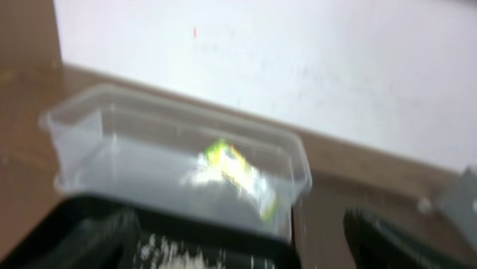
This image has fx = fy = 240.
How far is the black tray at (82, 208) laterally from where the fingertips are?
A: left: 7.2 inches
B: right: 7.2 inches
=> A
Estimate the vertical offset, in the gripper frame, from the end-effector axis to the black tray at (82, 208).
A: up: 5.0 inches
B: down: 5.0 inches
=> B
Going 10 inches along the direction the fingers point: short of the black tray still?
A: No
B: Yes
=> A
